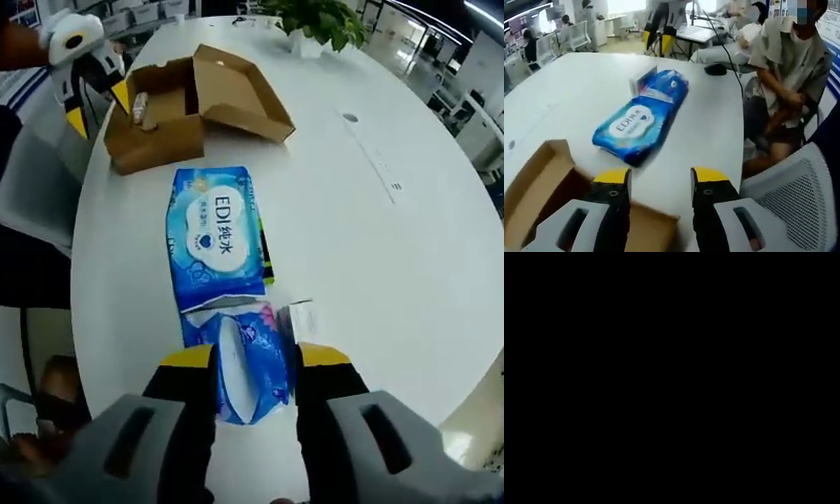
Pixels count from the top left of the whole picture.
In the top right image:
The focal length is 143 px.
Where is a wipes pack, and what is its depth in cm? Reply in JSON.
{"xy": [635, 124], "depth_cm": 29.6}
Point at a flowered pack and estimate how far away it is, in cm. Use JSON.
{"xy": [667, 83], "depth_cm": 38.4}
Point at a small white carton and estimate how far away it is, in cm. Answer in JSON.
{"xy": [642, 80], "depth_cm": 40.1}
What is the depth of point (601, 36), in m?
3.487
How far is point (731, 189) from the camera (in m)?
0.066
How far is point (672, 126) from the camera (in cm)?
33.8
